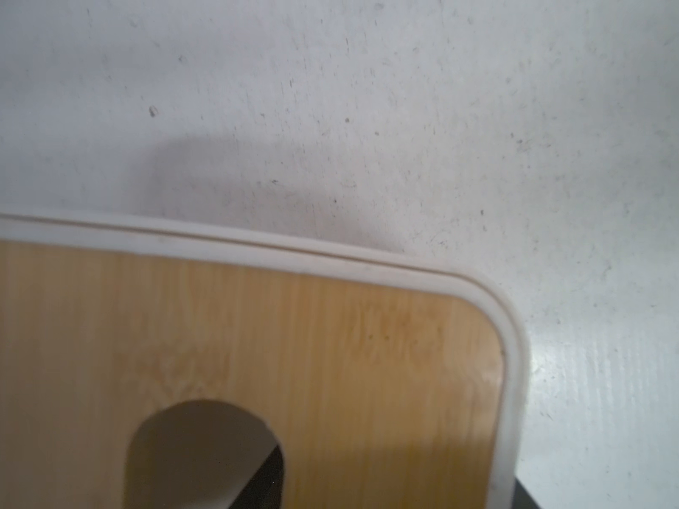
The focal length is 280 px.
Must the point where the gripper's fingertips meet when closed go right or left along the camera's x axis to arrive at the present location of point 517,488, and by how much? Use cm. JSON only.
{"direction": "right", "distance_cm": 3.3}

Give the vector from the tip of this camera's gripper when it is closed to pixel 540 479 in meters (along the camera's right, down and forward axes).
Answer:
(0.078, 0.037, 0.020)

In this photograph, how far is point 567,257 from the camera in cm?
11.3

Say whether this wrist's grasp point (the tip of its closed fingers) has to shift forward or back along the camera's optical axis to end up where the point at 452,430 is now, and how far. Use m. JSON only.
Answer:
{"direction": "back", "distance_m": 0.032}

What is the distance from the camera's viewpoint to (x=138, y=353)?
0.068 metres

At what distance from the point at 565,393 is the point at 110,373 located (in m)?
0.158

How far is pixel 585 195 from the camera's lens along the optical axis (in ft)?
0.371

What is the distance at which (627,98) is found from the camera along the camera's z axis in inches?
4.43

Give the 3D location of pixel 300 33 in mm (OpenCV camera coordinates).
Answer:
(-15, -86, 125)

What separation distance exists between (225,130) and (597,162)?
15.7 centimetres

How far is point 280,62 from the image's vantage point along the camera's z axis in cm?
12.5

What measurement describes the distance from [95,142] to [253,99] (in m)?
0.068

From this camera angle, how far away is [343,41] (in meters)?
0.123

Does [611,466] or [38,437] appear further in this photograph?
[611,466]

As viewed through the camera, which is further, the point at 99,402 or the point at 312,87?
the point at 312,87

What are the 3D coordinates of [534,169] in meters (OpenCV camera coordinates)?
(0.082, -0.034, 0.115)

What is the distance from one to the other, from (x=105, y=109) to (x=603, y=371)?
0.772 ft

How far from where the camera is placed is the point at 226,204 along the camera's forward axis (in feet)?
0.413

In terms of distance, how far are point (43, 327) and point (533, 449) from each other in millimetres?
168

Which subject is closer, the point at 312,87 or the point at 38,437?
the point at 38,437

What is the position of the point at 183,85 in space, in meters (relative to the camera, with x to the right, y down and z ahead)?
(-0.064, -0.066, 0.129)

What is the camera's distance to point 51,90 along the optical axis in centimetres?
13.4

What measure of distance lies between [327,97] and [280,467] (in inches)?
4.86

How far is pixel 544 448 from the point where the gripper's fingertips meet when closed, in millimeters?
86

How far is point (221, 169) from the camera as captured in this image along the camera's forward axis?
0.415 feet
